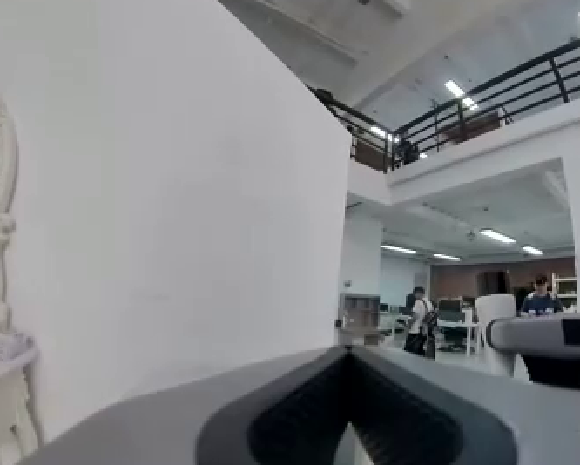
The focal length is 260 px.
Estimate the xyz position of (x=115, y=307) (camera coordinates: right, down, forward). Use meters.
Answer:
(-0.652, 0.273, 0.918)

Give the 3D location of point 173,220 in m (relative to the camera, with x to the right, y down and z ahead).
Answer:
(-0.466, -0.046, 1.047)

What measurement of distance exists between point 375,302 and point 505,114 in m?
3.699

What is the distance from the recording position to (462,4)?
271.1cm

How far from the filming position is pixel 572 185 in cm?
137.7

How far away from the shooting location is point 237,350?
107.8cm

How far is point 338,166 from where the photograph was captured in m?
1.433

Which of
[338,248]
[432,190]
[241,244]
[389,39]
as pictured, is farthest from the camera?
[389,39]

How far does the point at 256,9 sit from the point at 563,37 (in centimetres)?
576.7

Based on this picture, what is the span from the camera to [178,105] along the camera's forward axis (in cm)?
109.9

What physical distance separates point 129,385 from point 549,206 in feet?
16.689

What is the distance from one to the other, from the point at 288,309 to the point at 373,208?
3.091 metres

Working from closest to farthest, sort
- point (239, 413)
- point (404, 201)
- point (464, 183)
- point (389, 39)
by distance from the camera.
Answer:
point (239, 413)
point (464, 183)
point (404, 201)
point (389, 39)

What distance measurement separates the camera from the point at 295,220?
50.21 inches

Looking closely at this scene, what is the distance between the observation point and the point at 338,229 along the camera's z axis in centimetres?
138.0

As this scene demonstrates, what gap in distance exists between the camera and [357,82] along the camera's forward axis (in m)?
4.866

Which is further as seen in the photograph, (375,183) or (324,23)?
(324,23)

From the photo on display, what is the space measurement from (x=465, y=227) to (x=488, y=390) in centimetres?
522.1

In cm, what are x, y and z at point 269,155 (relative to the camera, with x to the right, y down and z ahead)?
(-10.7, -36.7, 125.5)

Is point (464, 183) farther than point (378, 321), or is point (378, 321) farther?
point (378, 321)

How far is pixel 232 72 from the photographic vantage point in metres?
1.222

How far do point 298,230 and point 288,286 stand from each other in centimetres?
27.0

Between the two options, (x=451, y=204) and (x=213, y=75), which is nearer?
(x=213, y=75)
